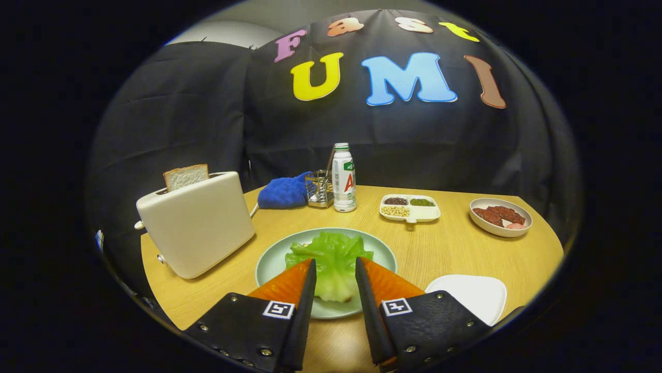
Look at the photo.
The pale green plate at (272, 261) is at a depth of 0.251 meters.
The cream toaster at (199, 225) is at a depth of 0.207 meters.
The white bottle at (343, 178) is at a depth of 0.448 meters.
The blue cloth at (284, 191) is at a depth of 0.539 meters.
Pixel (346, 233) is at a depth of 0.317 meters.
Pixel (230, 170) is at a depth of 1.002 meters.
